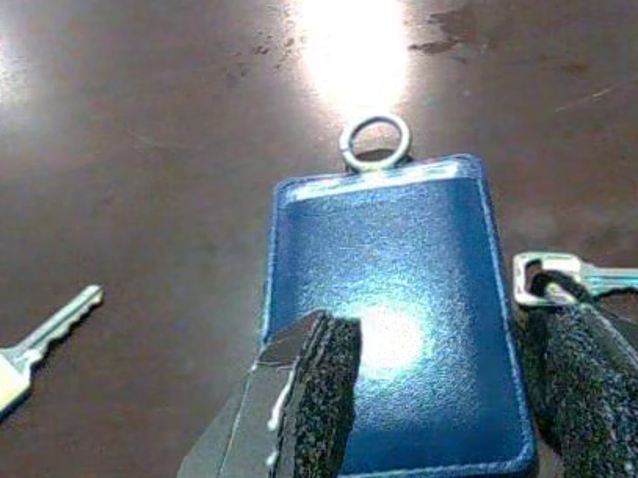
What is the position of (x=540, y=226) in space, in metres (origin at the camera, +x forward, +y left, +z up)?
(0.184, -0.066, 0.004)

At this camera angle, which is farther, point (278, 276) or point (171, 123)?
point (171, 123)

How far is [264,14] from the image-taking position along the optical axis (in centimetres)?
28.5

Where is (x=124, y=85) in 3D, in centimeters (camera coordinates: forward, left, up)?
(27.3, 7.9, 6.3)

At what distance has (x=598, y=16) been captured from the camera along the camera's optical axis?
23.7 centimetres

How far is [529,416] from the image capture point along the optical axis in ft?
0.478

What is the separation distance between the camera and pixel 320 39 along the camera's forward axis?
0.265m

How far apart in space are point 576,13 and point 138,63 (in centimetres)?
18.1

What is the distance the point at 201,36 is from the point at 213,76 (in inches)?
1.19

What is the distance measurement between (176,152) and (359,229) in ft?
0.282

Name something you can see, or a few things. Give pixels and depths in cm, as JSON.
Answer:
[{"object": "blue card holder", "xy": [402, 311], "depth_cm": 17.0}]

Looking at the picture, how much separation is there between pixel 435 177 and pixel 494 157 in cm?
2.5

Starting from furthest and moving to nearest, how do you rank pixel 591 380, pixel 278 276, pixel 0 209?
pixel 0 209 → pixel 278 276 → pixel 591 380

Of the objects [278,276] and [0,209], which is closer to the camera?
[278,276]

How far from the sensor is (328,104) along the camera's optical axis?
0.238m

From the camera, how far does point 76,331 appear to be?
0.199 m

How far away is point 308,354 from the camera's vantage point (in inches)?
3.50

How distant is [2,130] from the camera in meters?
0.271
